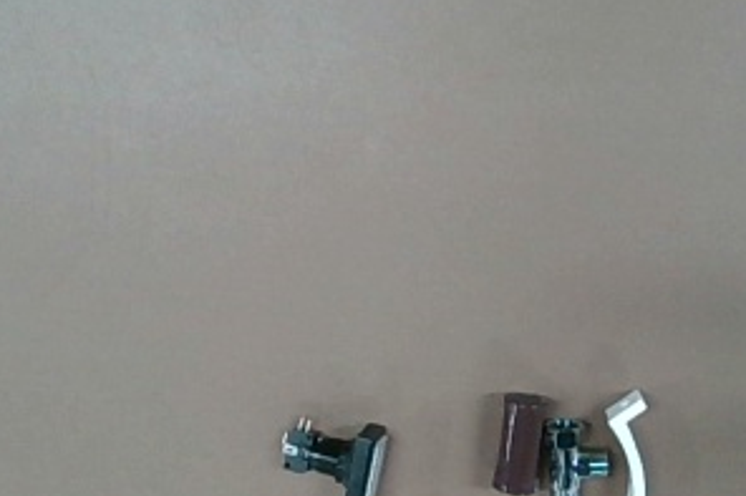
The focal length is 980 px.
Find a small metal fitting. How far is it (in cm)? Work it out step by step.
Location: (354, 462)
Edges: (282, 461), (380, 468)
Span in the image = sqrt((380 - 282)**2 + (468 - 461)**2) = 98 px
Physical span ~ 6.5 cm
Depth = focal length * physical span / span in the image = 980 * 6.5 / 98 = 65.0 cm
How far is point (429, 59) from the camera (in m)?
0.605
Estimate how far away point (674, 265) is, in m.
0.621
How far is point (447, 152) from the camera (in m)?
0.615
